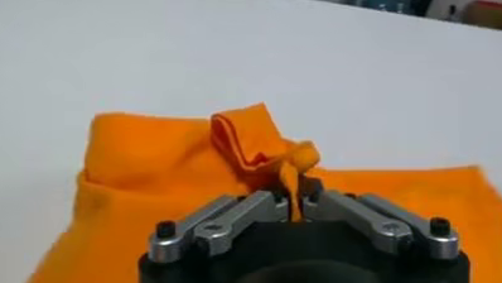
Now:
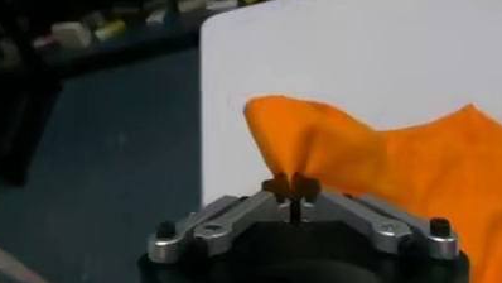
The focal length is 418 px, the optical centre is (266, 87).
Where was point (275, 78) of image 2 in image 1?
[42, 22]
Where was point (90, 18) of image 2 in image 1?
out of view
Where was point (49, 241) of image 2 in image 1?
out of view
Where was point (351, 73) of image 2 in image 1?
[118, 43]
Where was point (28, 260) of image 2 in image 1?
out of view
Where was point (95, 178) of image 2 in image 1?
out of view
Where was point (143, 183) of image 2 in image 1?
out of view
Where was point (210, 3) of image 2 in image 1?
out of view
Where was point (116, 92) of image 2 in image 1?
out of view
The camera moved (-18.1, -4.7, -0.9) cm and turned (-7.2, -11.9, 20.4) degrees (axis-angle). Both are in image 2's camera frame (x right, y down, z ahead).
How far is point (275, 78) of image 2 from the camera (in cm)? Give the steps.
In image 1: (42, 22)
Lens distortion: small
With the camera's turn undone = (42, 22) rotated by (7.2, 11.9, -20.4) degrees = (123, 39)
Parallax in x = 123 - 275 = -152 px
Pixels from centre = 123 - 266 = -143 px
Depth = (focal length * move right - pixels from centre * move ahead) / parallax = (418 * (-18.1) - (-143) * (-0.9)) / (-152) = (-7565.8 - 128.7) / (-152) = -7694.5 / (-152) = 50.6 cm
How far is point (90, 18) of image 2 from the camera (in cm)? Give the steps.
In image 1: out of view, so can't triangulate
Estimated depth ≈ 188.9 cm
